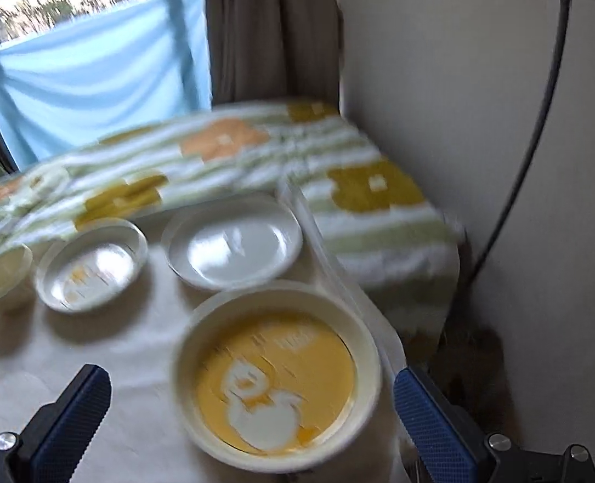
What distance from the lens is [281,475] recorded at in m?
0.25

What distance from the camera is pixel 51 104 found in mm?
1223

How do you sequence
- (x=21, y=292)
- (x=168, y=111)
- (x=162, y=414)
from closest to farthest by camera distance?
(x=162, y=414)
(x=21, y=292)
(x=168, y=111)

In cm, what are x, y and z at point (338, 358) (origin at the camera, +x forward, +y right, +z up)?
(32.6, 4.3, -11.7)

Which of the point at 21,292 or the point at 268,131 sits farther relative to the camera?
the point at 268,131

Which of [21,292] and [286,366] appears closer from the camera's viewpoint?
[286,366]

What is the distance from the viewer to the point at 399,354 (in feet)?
0.97

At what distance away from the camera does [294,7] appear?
117.6cm

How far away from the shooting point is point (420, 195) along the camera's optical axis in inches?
33.44

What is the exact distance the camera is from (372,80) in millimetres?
1203

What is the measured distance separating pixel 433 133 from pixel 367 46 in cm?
47.9

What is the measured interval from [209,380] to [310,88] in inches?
58.01

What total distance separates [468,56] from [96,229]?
0.91 m

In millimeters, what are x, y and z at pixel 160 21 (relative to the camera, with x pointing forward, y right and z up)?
(1223, -579, 1044)

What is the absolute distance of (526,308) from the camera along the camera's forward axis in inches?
26.95

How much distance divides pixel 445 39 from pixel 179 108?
129.6 cm

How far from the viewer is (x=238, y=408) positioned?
0.29 metres

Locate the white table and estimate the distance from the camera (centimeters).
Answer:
(140, 459), 24.5 centimeters
